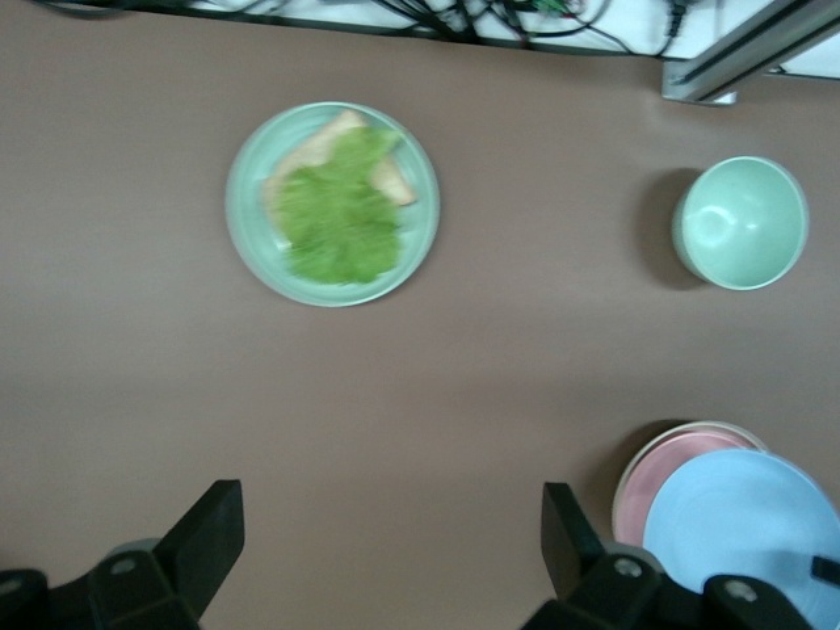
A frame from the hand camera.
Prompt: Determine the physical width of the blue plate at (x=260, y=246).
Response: I'd put it at 21.1cm.

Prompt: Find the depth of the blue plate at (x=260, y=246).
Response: Close to 49.9cm.

